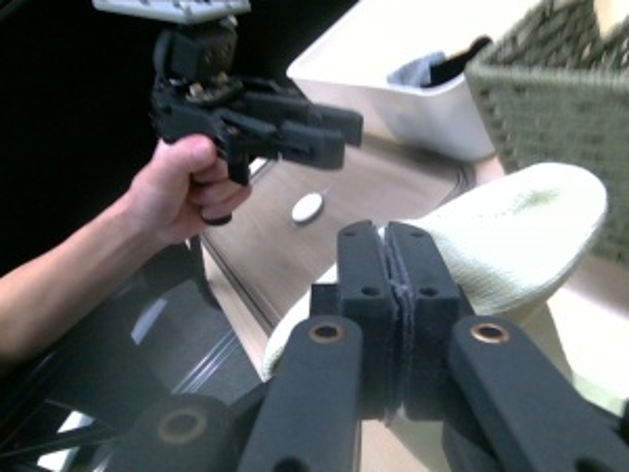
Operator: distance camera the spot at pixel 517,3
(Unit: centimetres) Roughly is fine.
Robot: 43 cm
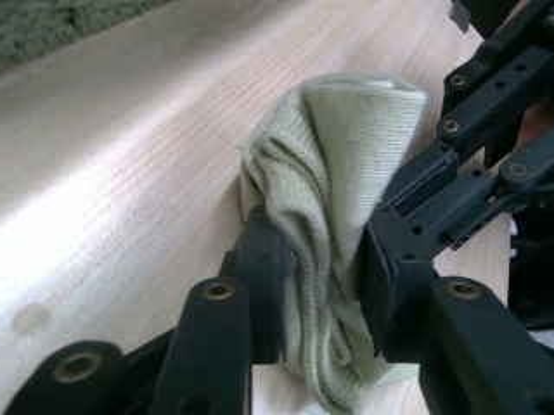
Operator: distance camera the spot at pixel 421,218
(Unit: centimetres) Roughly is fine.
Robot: 12 cm
